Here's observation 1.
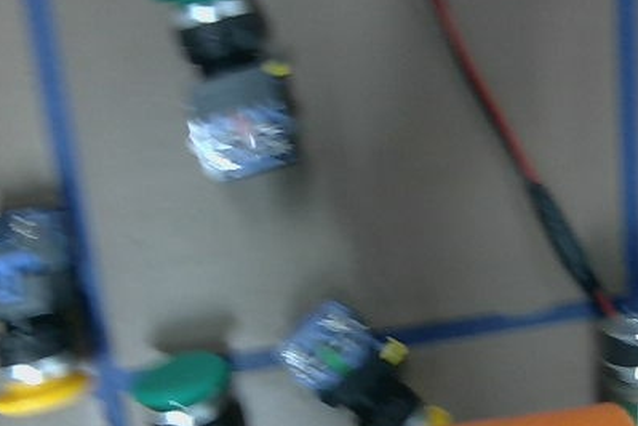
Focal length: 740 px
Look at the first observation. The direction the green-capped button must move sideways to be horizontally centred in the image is right.
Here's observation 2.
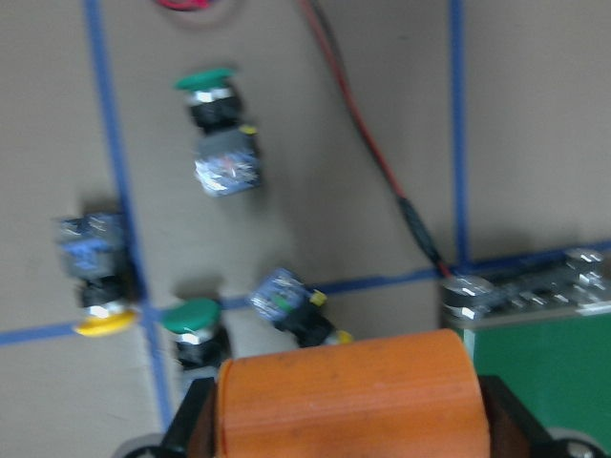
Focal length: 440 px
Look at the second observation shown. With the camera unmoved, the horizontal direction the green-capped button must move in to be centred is right.
